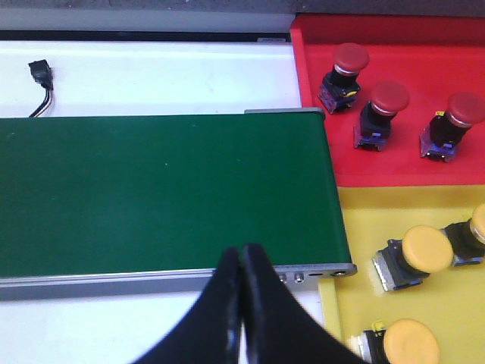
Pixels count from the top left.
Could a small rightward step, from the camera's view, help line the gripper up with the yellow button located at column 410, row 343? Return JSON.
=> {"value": "yes"}
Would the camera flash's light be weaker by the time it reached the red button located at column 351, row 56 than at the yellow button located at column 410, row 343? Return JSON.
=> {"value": "yes"}
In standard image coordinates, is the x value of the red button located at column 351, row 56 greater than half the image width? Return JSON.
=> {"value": "yes"}
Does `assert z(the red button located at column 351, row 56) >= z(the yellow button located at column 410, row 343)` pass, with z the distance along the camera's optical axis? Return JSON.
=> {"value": "yes"}
